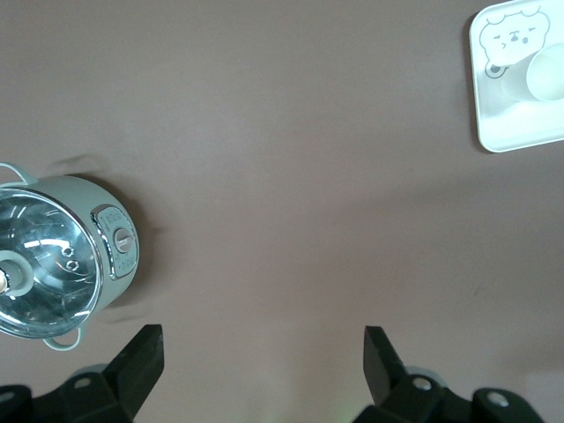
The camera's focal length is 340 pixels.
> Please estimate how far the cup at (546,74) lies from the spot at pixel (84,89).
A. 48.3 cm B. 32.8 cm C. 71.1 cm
C
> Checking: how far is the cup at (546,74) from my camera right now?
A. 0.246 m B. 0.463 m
B
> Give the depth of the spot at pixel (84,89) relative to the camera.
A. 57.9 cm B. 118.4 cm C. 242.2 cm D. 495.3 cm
A
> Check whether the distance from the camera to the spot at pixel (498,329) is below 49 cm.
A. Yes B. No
B
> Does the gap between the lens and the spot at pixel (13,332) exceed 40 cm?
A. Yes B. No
A
